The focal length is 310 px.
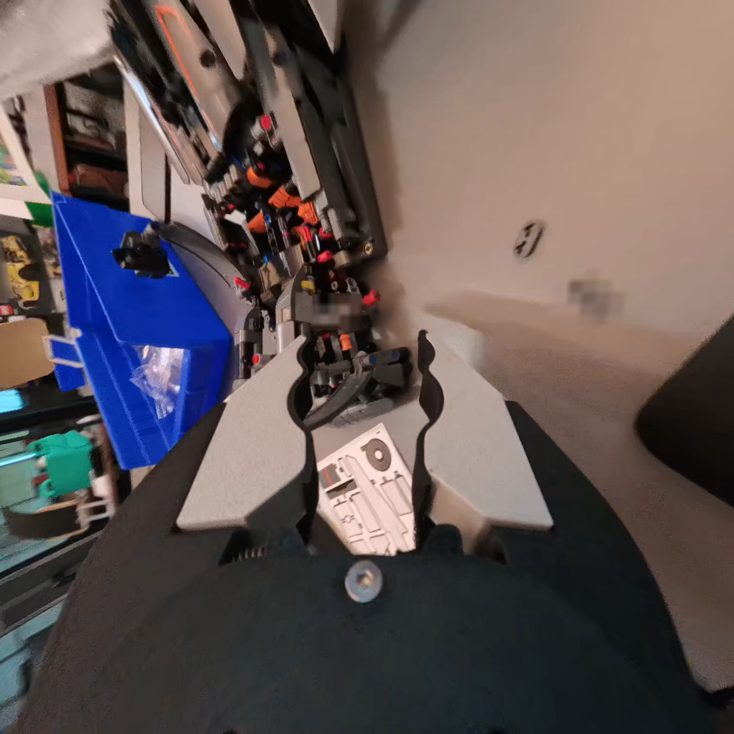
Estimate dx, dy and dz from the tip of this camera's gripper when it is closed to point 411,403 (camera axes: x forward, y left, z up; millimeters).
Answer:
(45, -29, -39)

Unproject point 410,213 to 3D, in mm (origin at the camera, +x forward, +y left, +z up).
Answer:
(174, -25, 86)

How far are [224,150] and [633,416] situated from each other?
0.773 ft

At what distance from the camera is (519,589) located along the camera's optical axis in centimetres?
4.8

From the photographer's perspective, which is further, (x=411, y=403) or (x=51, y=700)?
(x=411, y=403)

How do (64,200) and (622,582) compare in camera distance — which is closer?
(622,582)

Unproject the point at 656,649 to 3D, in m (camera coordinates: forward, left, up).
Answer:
(0.045, -0.042, -0.041)

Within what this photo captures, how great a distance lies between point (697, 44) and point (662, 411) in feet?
0.39

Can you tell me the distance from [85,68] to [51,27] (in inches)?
0.67

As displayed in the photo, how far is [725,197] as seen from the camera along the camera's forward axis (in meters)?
0.10

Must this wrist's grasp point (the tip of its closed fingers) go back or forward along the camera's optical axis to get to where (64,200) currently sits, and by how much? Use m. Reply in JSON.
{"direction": "forward", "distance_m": 0.211}

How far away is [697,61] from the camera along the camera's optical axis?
0.10 meters

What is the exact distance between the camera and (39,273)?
138.1 cm

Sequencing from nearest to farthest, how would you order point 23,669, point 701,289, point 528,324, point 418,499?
point 418,499
point 701,289
point 528,324
point 23,669

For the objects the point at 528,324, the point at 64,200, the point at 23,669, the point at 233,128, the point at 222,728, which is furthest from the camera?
the point at 23,669

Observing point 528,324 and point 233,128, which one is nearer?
point 528,324

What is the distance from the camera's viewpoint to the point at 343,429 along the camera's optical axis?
0.804 feet

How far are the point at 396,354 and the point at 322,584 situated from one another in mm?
141

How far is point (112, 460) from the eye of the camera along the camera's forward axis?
2.04 m

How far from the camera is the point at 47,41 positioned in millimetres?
167

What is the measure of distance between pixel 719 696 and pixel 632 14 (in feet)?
0.84

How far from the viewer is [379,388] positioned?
183mm

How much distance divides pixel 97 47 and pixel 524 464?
0.948ft

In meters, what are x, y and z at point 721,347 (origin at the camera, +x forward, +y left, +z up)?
(0.098, -0.113, 0.006)

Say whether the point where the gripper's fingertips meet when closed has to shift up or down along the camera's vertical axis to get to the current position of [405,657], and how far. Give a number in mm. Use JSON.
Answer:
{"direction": "down", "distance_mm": 55}

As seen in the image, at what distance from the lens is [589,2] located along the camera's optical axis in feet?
0.37

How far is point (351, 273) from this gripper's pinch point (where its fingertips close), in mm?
77
